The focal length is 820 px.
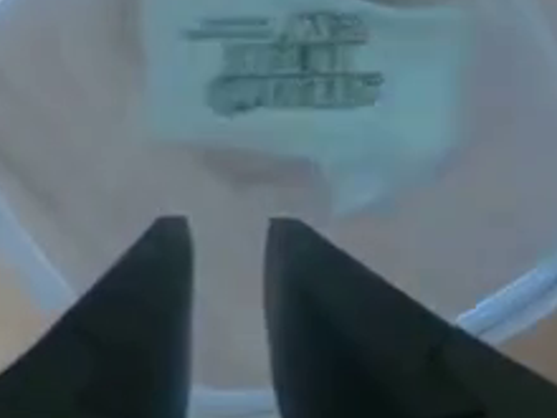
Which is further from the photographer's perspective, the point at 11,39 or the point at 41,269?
the point at 41,269

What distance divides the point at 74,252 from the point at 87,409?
0.136 m

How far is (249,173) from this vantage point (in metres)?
0.179

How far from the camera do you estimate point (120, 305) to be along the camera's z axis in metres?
0.074

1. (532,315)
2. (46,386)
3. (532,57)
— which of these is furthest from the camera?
(532,315)

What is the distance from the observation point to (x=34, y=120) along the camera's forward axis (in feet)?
0.573

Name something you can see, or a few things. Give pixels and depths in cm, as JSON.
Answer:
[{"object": "bin", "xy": [279, 95], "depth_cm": 16.9}]

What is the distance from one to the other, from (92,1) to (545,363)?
12.4cm

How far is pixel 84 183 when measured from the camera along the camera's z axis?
18.1 cm

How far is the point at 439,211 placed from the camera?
0.183 m

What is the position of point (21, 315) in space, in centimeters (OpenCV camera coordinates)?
(-6.3, 2.6, 19.9)

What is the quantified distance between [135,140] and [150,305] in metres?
0.106

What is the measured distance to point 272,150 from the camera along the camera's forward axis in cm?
17.6

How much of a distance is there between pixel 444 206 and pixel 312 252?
0.098 m

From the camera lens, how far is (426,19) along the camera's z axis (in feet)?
0.526

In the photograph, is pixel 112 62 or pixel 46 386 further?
pixel 112 62

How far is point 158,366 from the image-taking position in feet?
0.213

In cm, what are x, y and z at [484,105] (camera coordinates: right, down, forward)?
(4.0, -2.1, 17.0)
